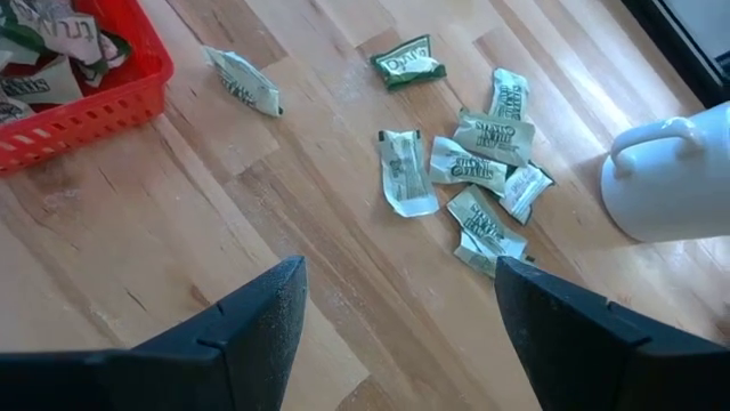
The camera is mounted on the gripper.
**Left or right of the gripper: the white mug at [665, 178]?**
right

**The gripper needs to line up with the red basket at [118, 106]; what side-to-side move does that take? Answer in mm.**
134 millimeters left

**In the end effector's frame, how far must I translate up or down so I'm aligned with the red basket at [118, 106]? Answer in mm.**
38 millimeters up

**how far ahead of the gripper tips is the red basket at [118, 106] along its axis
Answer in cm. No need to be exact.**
approximately 9 centimeters

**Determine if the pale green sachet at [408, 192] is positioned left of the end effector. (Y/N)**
N

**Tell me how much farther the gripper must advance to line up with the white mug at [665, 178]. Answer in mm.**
approximately 144 millimeters

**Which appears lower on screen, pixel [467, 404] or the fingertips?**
pixel [467, 404]

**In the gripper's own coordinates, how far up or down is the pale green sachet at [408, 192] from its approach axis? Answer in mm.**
23 millimeters down

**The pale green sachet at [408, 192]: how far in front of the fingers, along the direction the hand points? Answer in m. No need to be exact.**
approximately 0.14 meters

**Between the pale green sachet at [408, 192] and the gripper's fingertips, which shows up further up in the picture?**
the pale green sachet at [408, 192]

